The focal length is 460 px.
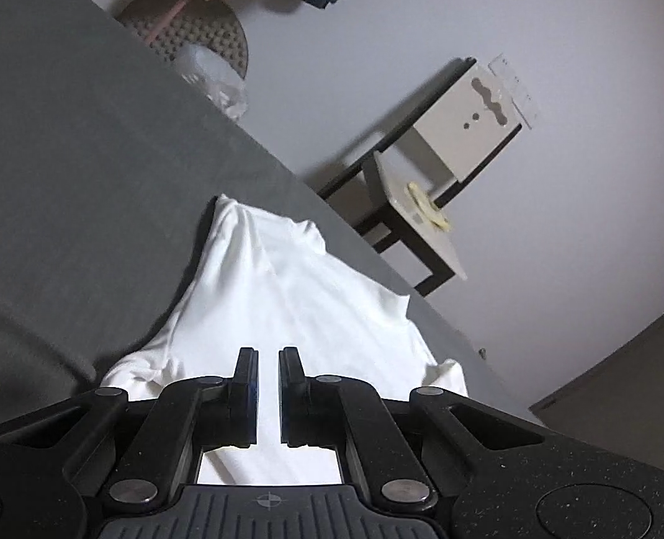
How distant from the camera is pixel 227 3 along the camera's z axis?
50.61 inches

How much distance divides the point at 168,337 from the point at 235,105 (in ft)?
3.480

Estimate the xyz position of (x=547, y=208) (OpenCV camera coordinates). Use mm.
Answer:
(932, -249, 1852)

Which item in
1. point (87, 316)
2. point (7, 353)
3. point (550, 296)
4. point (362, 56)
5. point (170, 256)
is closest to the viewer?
point (7, 353)

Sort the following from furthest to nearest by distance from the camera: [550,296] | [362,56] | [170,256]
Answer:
[550,296], [362,56], [170,256]

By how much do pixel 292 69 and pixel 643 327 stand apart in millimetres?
2388

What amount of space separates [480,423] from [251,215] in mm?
340

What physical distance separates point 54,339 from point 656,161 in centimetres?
231.6

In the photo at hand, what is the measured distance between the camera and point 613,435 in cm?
211.5

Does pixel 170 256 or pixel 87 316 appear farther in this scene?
pixel 170 256

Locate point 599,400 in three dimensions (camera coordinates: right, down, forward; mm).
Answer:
(1560, 745, 2306)

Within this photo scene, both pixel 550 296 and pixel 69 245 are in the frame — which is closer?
pixel 69 245

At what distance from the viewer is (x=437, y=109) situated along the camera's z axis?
1.516 meters

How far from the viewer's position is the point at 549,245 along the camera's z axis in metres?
1.961

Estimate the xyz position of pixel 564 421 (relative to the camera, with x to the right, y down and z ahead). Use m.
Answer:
(1.389, 0.883, 2.417)

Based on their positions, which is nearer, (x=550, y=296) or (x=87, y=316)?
(x=87, y=316)

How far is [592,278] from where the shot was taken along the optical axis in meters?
2.088

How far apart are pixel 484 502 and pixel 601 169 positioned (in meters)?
2.106

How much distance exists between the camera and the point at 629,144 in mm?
1694

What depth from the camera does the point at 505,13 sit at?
4.553 ft

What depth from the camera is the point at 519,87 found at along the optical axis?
155.1cm

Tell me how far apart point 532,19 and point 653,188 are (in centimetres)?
103.4

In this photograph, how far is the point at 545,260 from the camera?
2.003 metres
